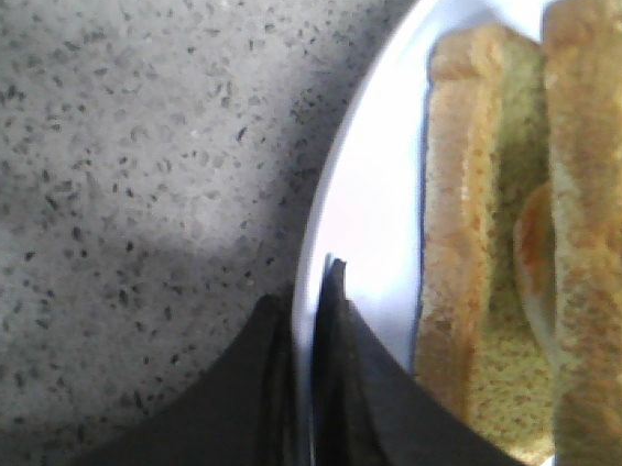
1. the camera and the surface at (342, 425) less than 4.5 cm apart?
no
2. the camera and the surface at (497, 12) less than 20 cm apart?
yes
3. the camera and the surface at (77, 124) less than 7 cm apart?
no
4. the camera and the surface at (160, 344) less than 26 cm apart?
yes
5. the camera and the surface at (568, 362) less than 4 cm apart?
no
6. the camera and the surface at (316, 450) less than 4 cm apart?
no
